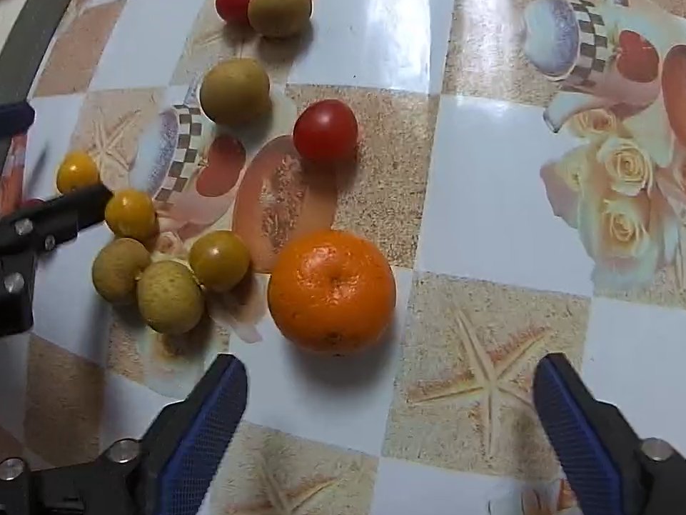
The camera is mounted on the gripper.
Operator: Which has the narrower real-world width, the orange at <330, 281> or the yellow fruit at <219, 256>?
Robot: the yellow fruit
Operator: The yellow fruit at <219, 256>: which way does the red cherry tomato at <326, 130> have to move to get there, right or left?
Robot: left
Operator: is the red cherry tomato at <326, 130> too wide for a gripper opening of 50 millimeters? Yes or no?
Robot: no
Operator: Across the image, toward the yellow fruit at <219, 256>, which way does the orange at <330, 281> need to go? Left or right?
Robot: left
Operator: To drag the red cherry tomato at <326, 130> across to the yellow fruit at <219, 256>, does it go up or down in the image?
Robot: down
